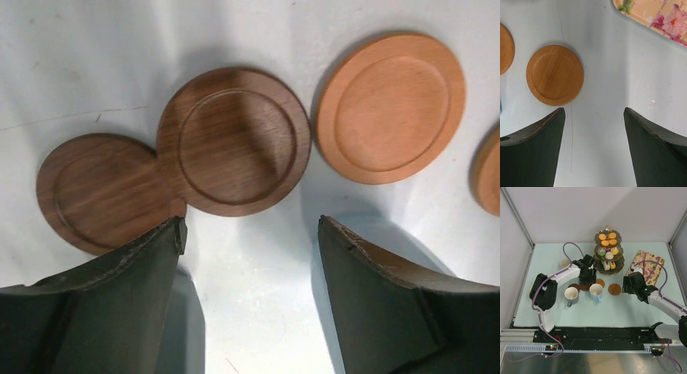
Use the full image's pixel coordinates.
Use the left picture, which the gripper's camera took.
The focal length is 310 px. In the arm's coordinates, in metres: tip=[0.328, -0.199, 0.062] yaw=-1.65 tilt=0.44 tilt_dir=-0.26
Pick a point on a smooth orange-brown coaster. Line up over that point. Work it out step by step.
Smooth orange-brown coaster: at (390, 105)
Going straight down, the gripper lands at: (243, 187)
Error right in the picture ≈ 0.088 m
Error up in the picture ≈ 0.048 m
Picture right, in the arm's axes = (cos(yaw), sin(yaw)) = (cos(-1.65), sin(-1.65)) = (-0.079, -0.997)
Picture up, in the arm's axes = (-sin(yaw), cos(yaw)) = (0.997, -0.079)
Move = error right × picture right + error up × picture up = 0.088 × (-0.079, -0.997) + 0.048 × (0.997, -0.079) = (0.041, -0.092) m
New position = tip + move = (0.328, -0.199) + (0.041, -0.092) = (0.369, -0.291) m
Distance to move = √(0.041² + (-0.092)²) = 0.101 m
Lined up to begin with (within 0.02 m)? 0.101 ≥ 0.02, so no
